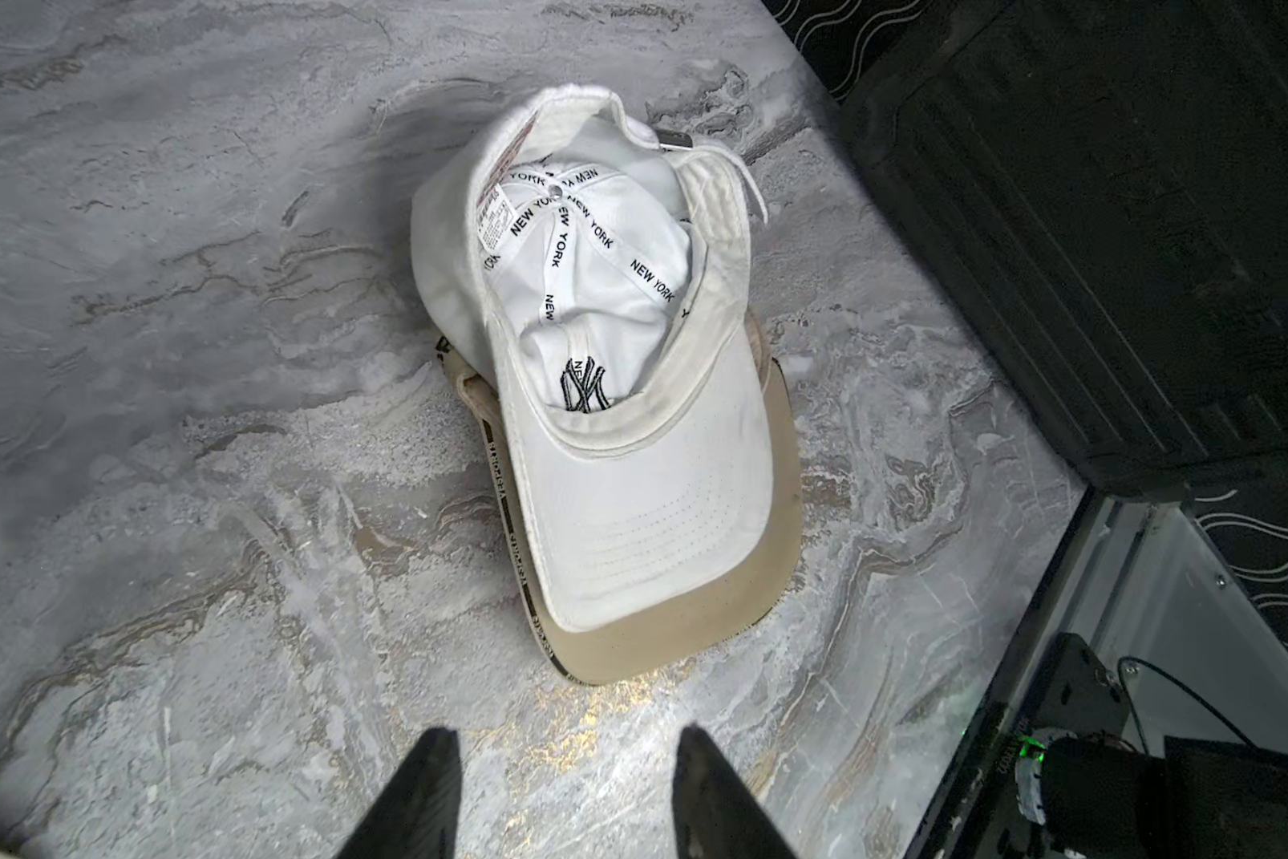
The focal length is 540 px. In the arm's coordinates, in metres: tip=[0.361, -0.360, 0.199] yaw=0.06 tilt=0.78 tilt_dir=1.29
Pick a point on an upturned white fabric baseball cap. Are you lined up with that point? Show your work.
Upturned white fabric baseball cap: pixel (642, 499)
Going straight down, the gripper lands at: (449, 663)
Error right in the image ≈ 0.094 m
Error up in the image ≈ 0.077 m
Image right, in the arm's axes = (cos(yaw), sin(yaw)) = (cos(0.06), sin(0.06)) = (0.998, 0.060)
Image up, in the arm's axes = (-sin(yaw), cos(yaw)) = (-0.060, 0.998)
Move = error right × image right + error up × image up = 0.094 × (0.998, 0.060) + 0.077 × (-0.060, 0.998) = (0.089, 0.082) m
Target = tip + move = (0.361, -0.360) + (0.089, 0.082) = (0.450, -0.278) m
Length of the move = √(0.089² + 0.082²) = 0.121 m
Lined up (within 0.02 m)? 0.121 ≥ 0.02, so no
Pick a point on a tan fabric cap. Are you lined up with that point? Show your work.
Tan fabric cap: pixel (686, 642)
Going straight down, the gripper lands at: (449, 663)
Error right in the image ≈ 0.121 m
Error up in the image ≈ 0.008 m
Image right, in the arm's axes = (cos(yaw), sin(yaw)) = (cos(0.06), sin(0.06)) = (0.998, 0.060)
Image up, in the arm's axes = (-sin(yaw), cos(yaw)) = (-0.060, 0.998)
Move = error right × image right + error up × image up = 0.121 × (0.998, 0.060) + 0.008 × (-0.060, 0.998) = (0.120, 0.015) m
Target = tip + move = (0.361, -0.360) + (0.120, 0.015) = (0.481, -0.345) m
Length of the move = √(0.120² + 0.015²) = 0.121 m
Lined up (within 0.02 m)? 0.121 ≥ 0.02, so no
